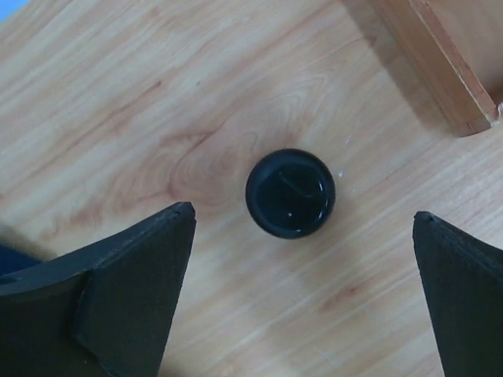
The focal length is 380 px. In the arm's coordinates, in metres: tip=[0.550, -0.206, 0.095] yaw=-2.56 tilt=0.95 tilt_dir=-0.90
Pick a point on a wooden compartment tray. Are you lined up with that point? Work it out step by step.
Wooden compartment tray: pixel (497, 11)
Spot straight below the gripper: (314, 208)
Offset right in the picture ≈ 0.099 m
Offset up in the picture ≈ 0.111 m
Picture right, in the arm's axes = (cos(yaw), sin(yaw)) = (cos(-2.56), sin(-2.56)) = (-0.836, -0.549)
Picture up, in the arm's axes = (-sin(yaw), cos(yaw)) = (0.549, -0.836)
Move = offset right × picture right + offset up × picture up = 0.099 × (-0.836, -0.549) + 0.111 × (0.549, -0.836) = (-0.022, -0.147) m
Goal = tip + move = (0.550, -0.206) + (-0.022, -0.147) = (0.528, -0.353) m
Length of the move = √((-0.022)² + (-0.147)²) = 0.149 m
Lined up (within 0.02 m)? 0.149 ≥ 0.02, so no
